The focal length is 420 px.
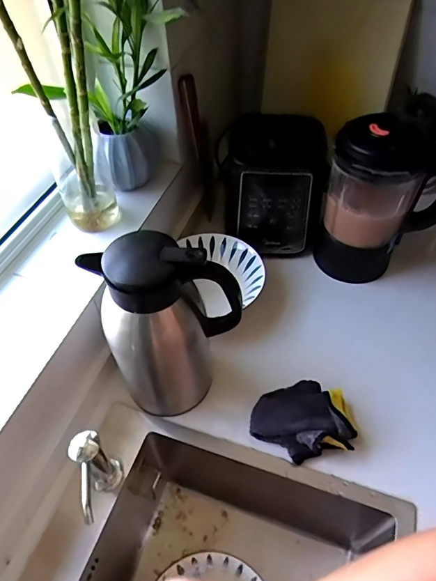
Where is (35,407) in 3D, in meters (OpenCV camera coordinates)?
(-0.290, 0.186, 0.672)

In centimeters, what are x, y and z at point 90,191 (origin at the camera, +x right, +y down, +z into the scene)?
(-20.0, -15.5, 66.2)

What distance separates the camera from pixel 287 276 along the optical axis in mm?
834

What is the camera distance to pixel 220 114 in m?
1.072

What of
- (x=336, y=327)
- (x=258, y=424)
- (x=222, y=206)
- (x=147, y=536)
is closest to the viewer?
(x=258, y=424)

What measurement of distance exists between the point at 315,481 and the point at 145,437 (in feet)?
0.817

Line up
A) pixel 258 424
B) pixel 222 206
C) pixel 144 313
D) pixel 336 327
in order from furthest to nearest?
pixel 222 206 → pixel 336 327 → pixel 258 424 → pixel 144 313

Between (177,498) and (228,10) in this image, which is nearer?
(177,498)

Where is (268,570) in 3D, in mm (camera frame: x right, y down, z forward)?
(85, 472, 711)

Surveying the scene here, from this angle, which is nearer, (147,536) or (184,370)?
(184,370)

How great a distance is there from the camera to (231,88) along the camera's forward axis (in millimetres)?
1016

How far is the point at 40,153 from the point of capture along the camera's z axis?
2.060 ft

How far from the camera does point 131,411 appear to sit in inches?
25.98

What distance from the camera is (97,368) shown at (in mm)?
712

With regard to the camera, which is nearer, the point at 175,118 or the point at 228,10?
the point at 175,118

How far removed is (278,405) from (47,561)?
618mm

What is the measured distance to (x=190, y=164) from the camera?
826mm

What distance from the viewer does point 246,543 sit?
72.6 cm

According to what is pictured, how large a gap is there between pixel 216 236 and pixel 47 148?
0.334 meters

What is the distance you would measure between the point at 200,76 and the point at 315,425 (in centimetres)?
83.1

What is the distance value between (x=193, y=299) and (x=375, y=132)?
0.371m

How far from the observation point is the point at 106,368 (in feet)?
2.347

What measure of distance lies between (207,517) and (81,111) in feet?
2.252
